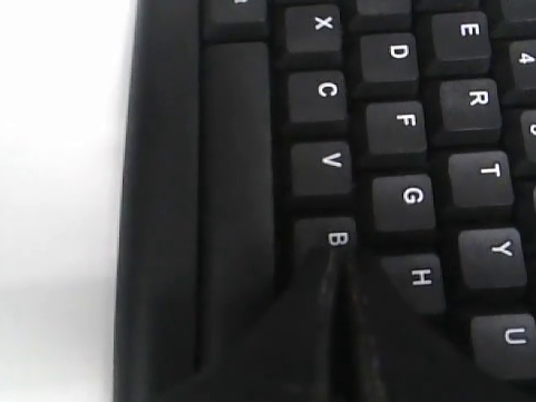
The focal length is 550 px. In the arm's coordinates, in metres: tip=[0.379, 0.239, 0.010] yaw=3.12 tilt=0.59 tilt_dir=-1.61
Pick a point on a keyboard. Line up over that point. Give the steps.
Keyboard: pixel (447, 99)
Where the gripper would land: (340, 316)
Error right in the image ~ 0.027 m
Error up in the image ~ 0.053 m
Image right, in the arm's axes = (cos(yaw), sin(yaw)) = (cos(3.12), sin(3.12)) = (-1.000, 0.022)
Image up, in the arm's axes = (-sin(yaw), cos(yaw)) = (-0.022, -1.000)
Move = error right * image right + error up * image up = 0.027 * (-1.000, 0.022) + 0.053 * (-0.022, -1.000) = (-0.028, -0.052) m
Goal = tip + move = (0.379, 0.239) + (-0.028, -0.052) = (0.351, 0.187) m
Distance to move = sqrt((-0.028)**2 + (-0.052)**2) = 0.059 m
Lined up before moving (within 0.02 m)? 0.059 >= 0.02, so no
